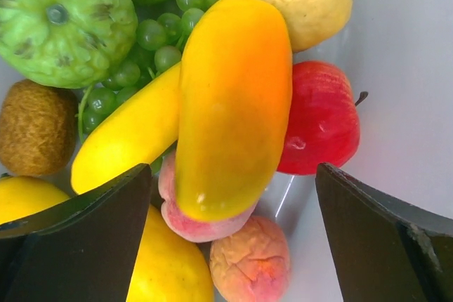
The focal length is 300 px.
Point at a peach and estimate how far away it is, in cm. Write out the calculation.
Pixel: (249, 255)
Opposite edges: (210, 258), (289, 258)
Apparent size = 289 − 210 = 79 px
Physical size ≈ 5.6 cm
Depth = focal length × physical size / apparent size = 300 × 5.6 / 79 = 21.3 cm
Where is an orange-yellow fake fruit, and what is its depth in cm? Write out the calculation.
Pixel: (237, 56)
Opposite edges: (181, 106), (289, 112)
Apparent size = √((289 − 181)² + (112 − 106)²) = 108 px
Physical size ≈ 5.4 cm
Depth = focal length × physical size / apparent size = 300 × 5.4 / 108 = 15.0 cm
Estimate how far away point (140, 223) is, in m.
0.130
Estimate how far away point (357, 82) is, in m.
0.219
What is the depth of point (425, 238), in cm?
6.4
